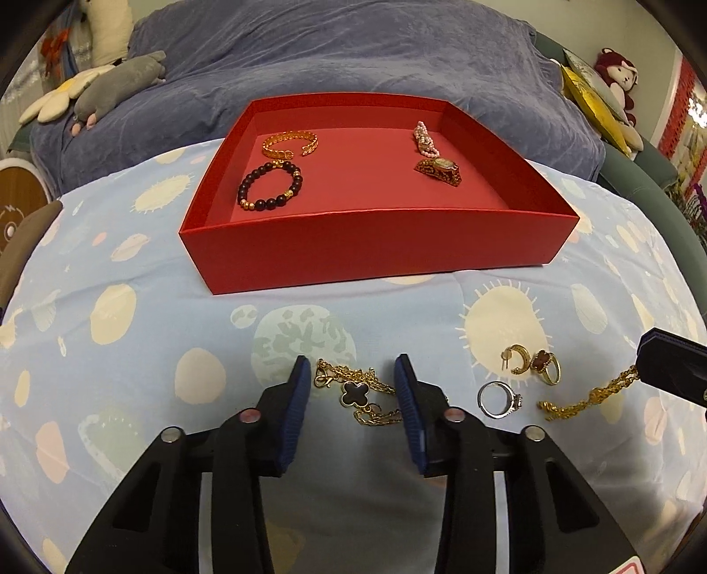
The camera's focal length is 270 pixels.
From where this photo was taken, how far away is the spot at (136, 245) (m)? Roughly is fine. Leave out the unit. 0.16
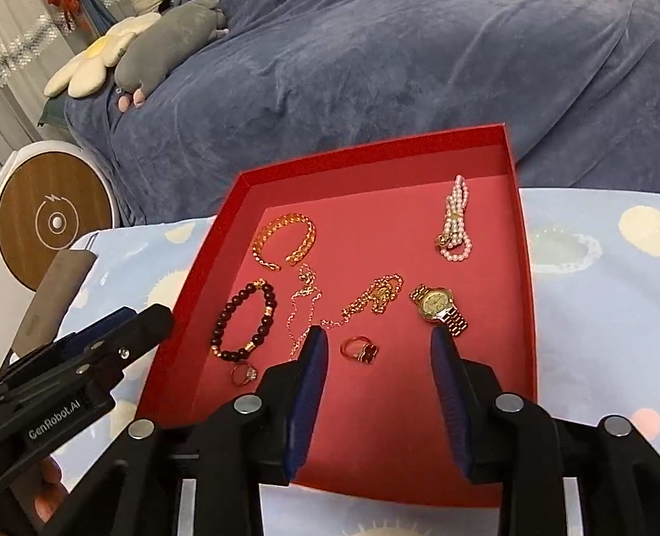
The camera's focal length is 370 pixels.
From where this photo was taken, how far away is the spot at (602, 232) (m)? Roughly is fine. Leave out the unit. 0.20
